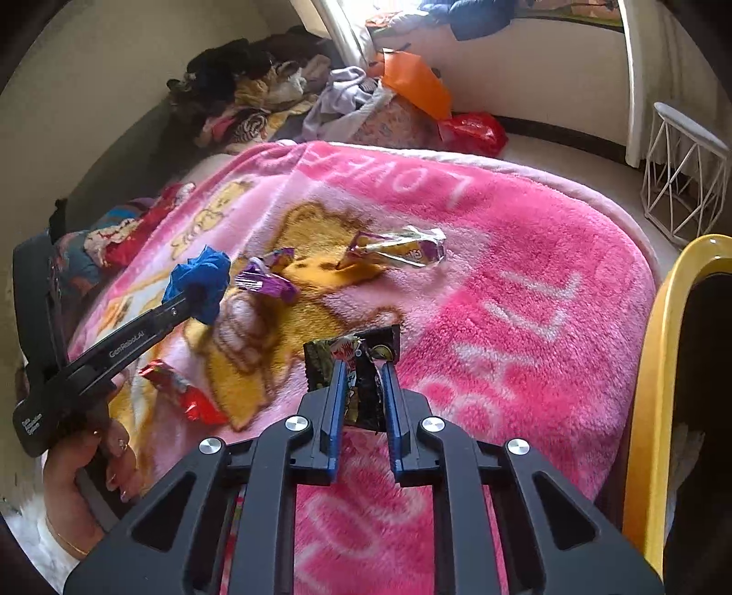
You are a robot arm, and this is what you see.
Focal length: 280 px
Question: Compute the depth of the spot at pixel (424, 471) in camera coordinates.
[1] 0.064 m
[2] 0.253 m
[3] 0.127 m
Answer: 1

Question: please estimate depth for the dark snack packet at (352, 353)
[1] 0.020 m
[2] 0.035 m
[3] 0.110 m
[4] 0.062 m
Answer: 3

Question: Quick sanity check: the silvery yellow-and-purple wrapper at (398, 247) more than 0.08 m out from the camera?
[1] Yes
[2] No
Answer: 1

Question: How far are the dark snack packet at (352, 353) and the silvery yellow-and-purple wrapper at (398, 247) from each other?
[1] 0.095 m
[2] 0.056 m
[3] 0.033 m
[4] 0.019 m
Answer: 1

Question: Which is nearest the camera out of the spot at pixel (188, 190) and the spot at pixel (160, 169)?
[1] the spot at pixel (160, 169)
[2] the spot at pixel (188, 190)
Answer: 2

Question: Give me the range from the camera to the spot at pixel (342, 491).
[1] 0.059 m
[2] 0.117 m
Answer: 2

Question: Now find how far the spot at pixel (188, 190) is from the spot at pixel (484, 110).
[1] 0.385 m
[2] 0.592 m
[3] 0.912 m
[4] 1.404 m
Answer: 4

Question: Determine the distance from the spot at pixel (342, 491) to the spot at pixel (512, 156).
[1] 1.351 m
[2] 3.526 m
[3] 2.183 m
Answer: 1

